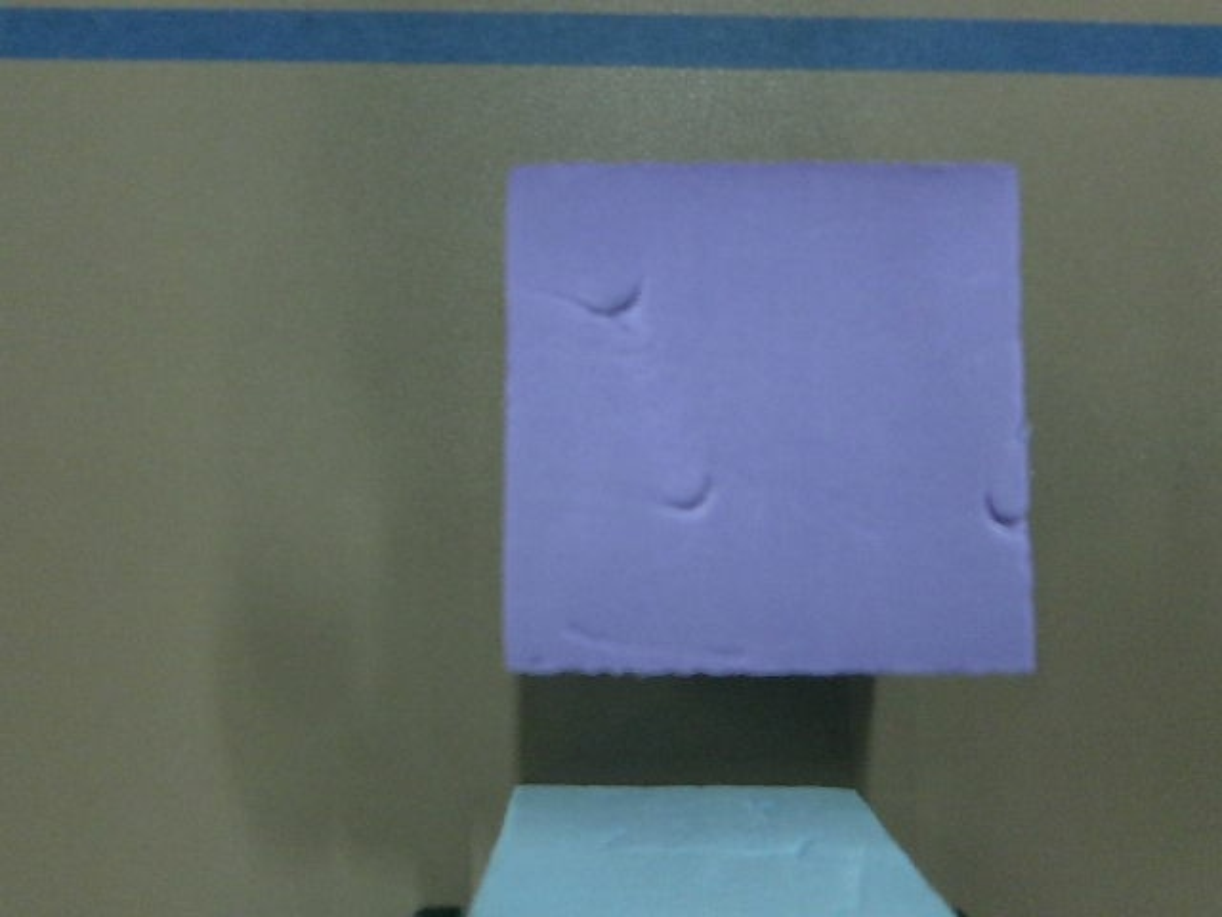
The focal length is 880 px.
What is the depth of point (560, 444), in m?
0.10
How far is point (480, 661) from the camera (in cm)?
16.2
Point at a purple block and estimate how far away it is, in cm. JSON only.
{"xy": [766, 453], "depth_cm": 10.2}
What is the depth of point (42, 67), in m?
0.17
